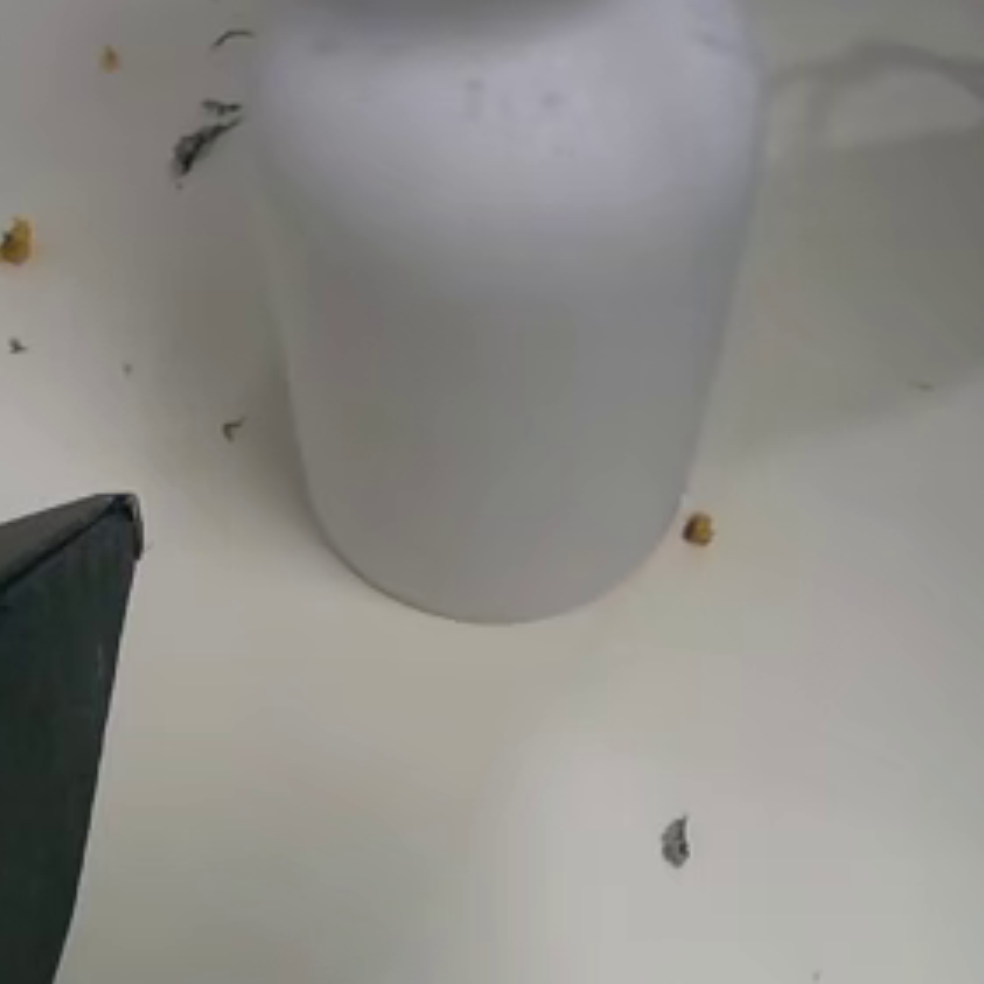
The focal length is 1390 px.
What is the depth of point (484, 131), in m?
0.17
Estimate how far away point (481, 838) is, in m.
0.23
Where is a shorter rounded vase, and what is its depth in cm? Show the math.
Location: (506, 211)
Opposite edges: (255, 61), (757, 177)
Span in pixels = sqrt((757 - 255)**2 + (177 - 61)**2) = 515 px
Physical span ~ 7.0 cm
Distance = focal length * physical span / span in pixels = 1390 * 7.0 / 515 = 18.9 cm
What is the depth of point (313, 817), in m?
0.23
